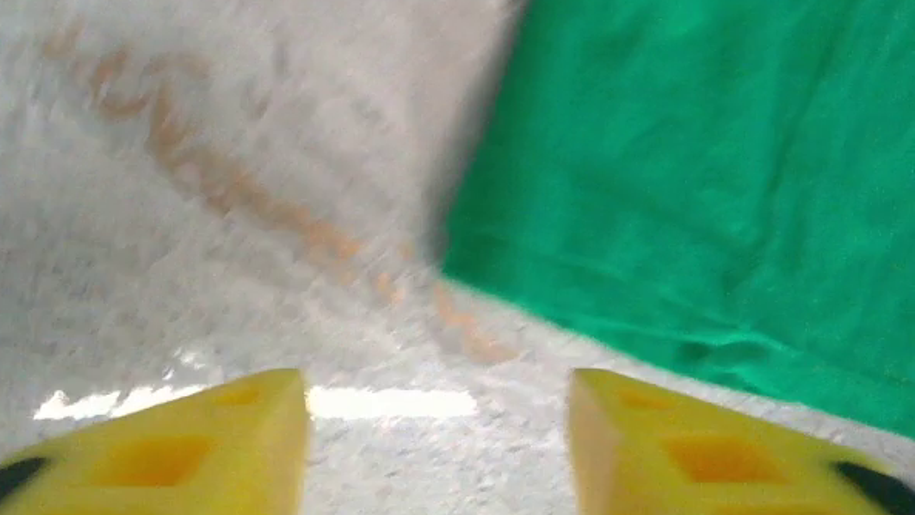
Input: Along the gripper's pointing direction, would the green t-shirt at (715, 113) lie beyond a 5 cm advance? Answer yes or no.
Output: Yes.
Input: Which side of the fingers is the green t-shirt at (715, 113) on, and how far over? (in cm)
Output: 7.6 cm to the right.
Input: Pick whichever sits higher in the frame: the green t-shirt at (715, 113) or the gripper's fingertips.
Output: The green t-shirt at (715, 113).
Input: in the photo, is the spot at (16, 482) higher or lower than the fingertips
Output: Lower.
